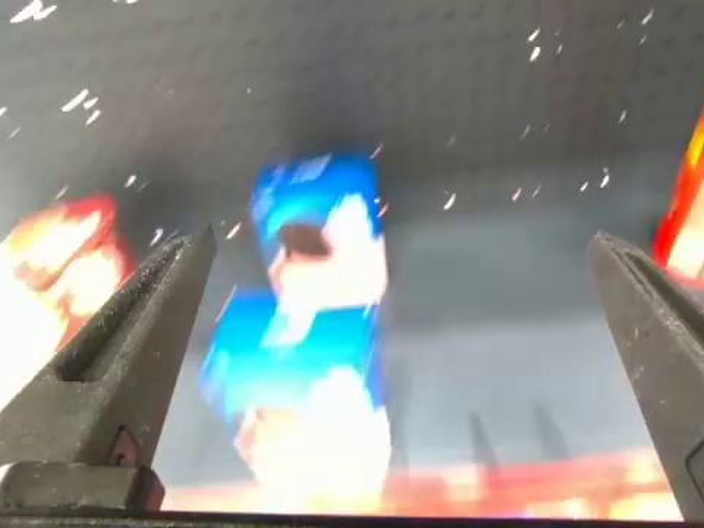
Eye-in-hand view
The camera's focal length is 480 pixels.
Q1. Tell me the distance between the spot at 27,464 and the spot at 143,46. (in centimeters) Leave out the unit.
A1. 44.5

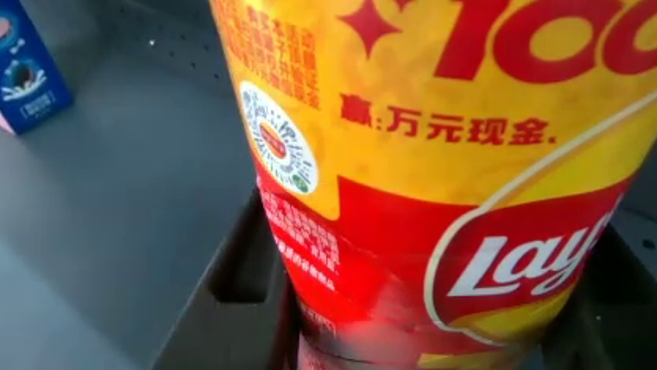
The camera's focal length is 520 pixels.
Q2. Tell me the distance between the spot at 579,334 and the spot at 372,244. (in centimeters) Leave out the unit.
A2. 4.1

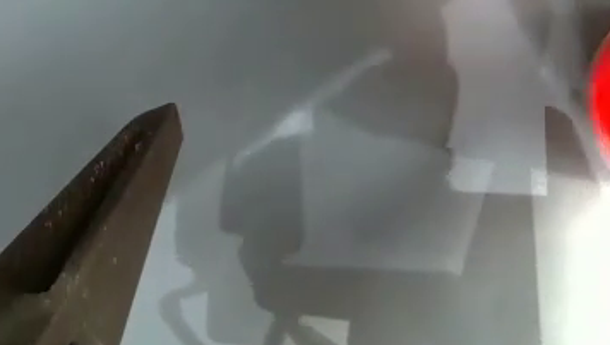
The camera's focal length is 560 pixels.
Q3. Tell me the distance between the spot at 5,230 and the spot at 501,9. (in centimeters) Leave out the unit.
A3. 18.6

